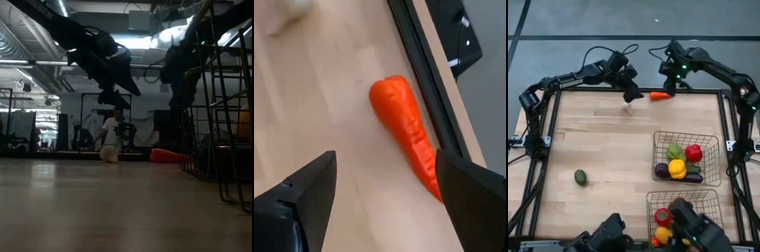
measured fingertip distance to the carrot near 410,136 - 11.0 cm
